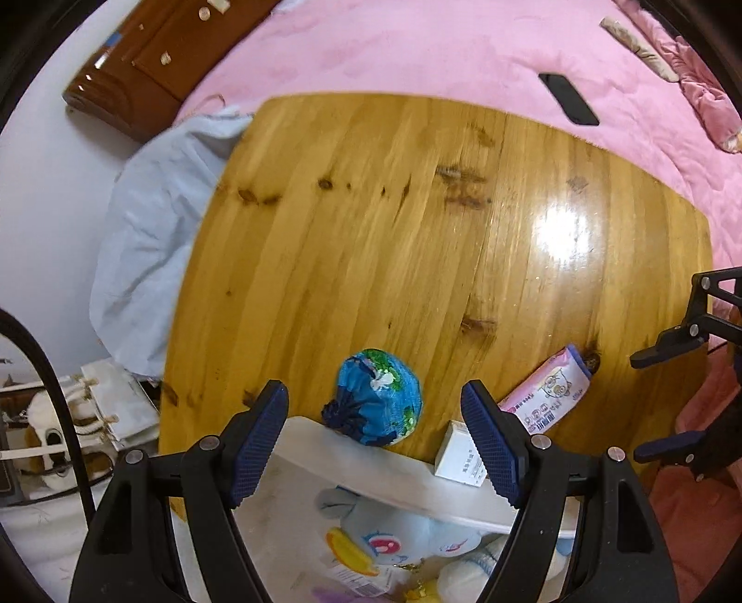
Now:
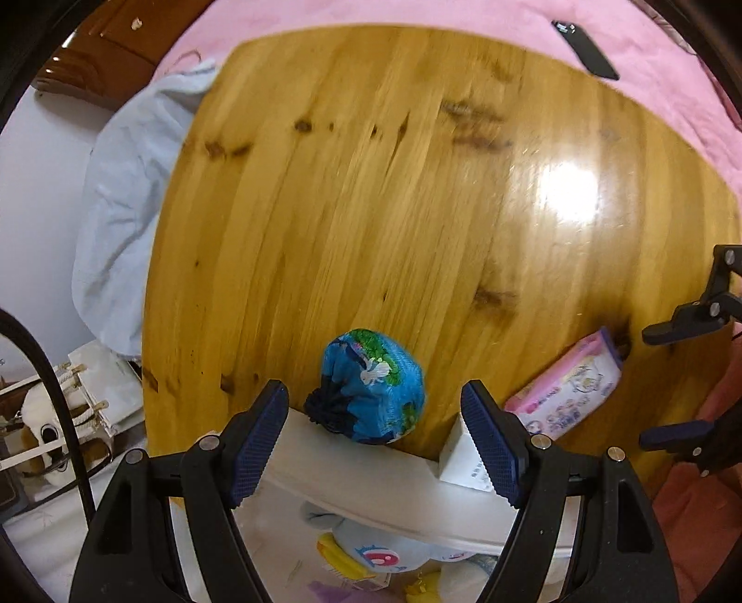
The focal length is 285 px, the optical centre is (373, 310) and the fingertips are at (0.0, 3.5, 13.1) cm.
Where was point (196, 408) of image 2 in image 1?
[216, 421]
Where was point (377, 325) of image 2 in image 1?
[384, 346]
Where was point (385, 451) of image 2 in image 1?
[388, 454]
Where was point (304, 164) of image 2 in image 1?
[326, 216]
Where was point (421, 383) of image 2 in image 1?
[418, 393]
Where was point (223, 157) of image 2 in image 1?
[255, 204]
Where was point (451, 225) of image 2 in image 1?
[442, 267]
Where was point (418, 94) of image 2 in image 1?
[419, 160]
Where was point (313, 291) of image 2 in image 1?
[332, 319]
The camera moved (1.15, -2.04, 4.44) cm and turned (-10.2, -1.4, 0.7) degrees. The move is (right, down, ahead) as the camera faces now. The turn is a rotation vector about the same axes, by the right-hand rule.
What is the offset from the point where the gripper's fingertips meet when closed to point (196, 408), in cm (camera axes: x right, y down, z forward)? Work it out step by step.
In image 1: (216, 421)
Lens distortion: significant, but it mostly cancels in the depth
With the camera's turn undone = (216, 421) rotated by (10.2, 1.4, -0.7) degrees = (234, 367)
Shift in y = 367 − 408 = -41 px
Pixels from centre = 367 − 310 = 57 px
Depth = (focal length × move down − pixels from centre × move ahead) / shift = (285 × (-2.04) − 57 × 4.44) / (-41) = (-581.4 − 253.08) / (-41) = -834.48 / (-41) = 20.4 cm
Right of the camera ≈ -15.6 cm
Down from the camera ≈ 8.6 cm
From the fingertips = (right, down, depth) − fingertips = (-15.6, 8.6, 20.4) − (0.0, 3.5, 13.1) = (-15.6, 5.1, 7.3) cm
Is that point where the fingertips would close? no
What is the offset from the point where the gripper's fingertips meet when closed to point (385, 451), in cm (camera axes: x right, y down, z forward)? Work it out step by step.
In image 1: (388, 454)
Lens distortion: small
With the camera's turn undone = (388, 454) rotated by (10.2, 1.4, -0.7) degrees = (395, 395)
Shift in y = 395 − 451 = -56 px
Pixels from centre = 395 − 310 = 85 px
Depth = (focal length × move down − pixels from centre × move ahead) / shift = (285 × (-2.04) − 85 × 4.44) / (-56) = (-581.4 − 377.4) / (-56) = -958.8 / (-56) = 17.1 cm
Right of the camera ≈ 0.7 cm
Down from the camera ≈ 9.3 cm
From the fingertips = (right, down, depth) − fingertips = (0.7, 9.3, 17.1) − (0.0, 3.5, 13.1) = (0.7, 5.8, 4.0) cm
Is that point where the fingertips would close? no
